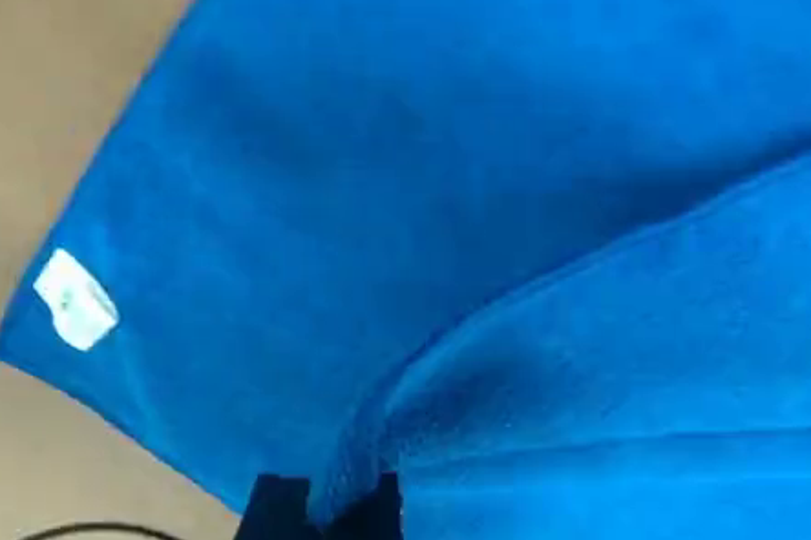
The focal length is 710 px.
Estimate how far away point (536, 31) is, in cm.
20.3
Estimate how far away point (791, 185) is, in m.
0.203
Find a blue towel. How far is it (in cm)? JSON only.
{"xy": [568, 155], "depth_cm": 21.6}
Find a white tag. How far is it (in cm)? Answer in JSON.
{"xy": [75, 300], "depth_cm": 26.7}
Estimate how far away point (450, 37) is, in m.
0.207
